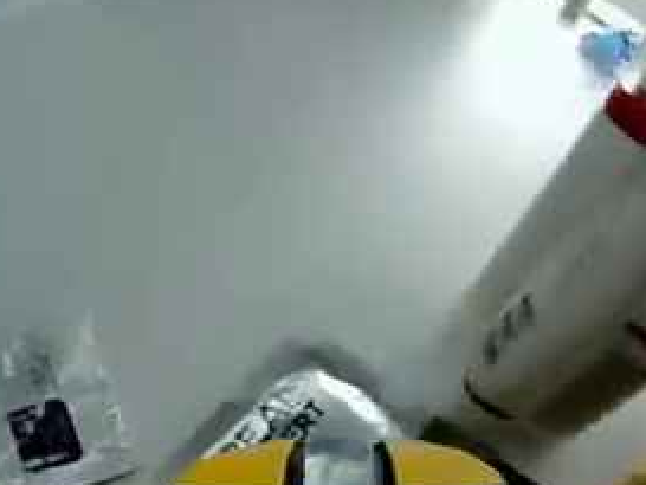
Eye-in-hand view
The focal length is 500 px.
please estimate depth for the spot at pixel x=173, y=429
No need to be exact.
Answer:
Roughly 6 in.
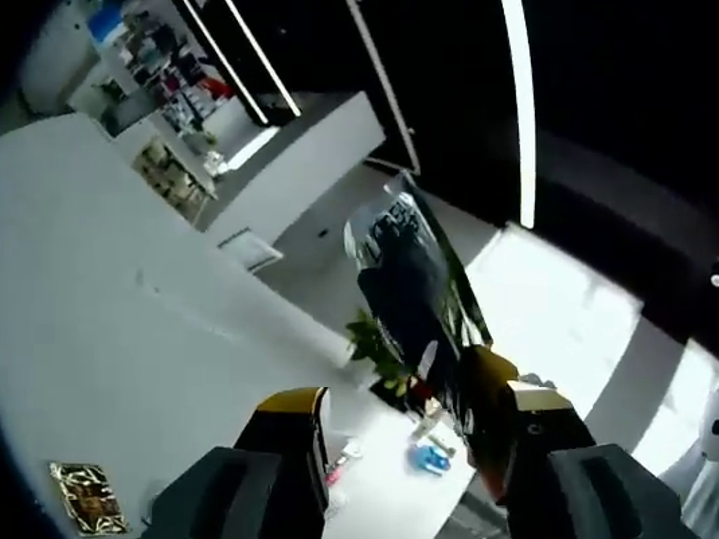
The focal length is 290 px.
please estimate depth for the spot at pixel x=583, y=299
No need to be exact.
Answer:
Roughly 81 in.
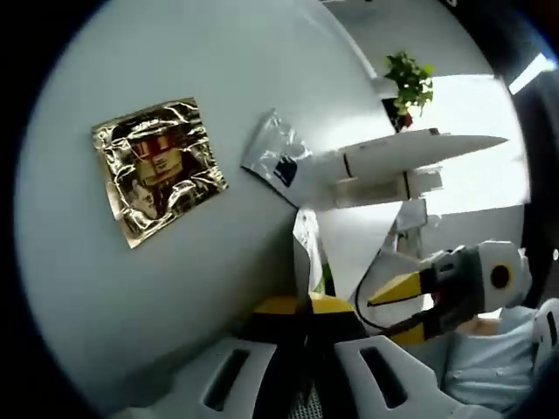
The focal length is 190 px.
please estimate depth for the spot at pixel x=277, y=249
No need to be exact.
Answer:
Roughly 5 in.
